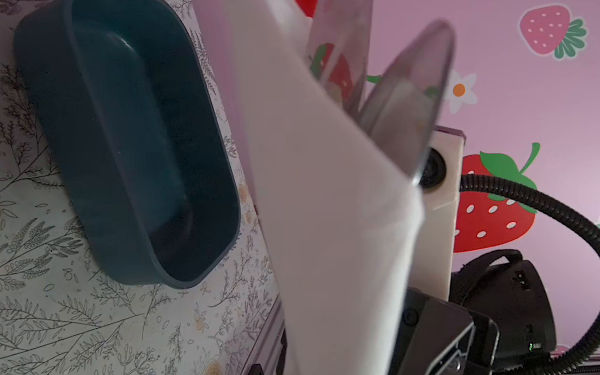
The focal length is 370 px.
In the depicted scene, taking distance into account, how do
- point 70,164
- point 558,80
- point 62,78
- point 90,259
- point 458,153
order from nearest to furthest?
1. point 458,153
2. point 62,78
3. point 70,164
4. point 90,259
5. point 558,80

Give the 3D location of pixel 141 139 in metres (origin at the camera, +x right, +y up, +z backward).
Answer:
(-0.163, 0.048, -0.404)

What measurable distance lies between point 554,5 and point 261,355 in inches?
25.51

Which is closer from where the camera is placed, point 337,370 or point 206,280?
point 337,370

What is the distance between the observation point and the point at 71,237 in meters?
0.31

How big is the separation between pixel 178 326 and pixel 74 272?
13.5cm

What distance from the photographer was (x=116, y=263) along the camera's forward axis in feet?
1.03

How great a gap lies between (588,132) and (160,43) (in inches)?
24.06

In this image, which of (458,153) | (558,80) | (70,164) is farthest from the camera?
(558,80)

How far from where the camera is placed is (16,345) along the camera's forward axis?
26.3cm

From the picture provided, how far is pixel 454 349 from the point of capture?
14.0 cm

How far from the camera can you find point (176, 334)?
40.4 cm

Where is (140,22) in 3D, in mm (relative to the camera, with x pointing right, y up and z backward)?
(-153, 152, -375)

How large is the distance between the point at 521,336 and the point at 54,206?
0.34m

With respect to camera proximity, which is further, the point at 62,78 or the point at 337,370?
the point at 62,78

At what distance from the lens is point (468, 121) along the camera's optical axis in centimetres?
56.5

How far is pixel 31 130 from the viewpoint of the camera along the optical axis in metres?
0.30

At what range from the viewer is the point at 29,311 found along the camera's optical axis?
27.3 cm

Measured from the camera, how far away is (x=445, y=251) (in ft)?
0.57

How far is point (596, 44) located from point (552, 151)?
15.6 centimetres

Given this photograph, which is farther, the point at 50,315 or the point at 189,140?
the point at 189,140

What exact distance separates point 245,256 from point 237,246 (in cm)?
2.6

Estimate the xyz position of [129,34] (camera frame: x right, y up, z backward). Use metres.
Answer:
(-0.169, 0.145, -0.388)
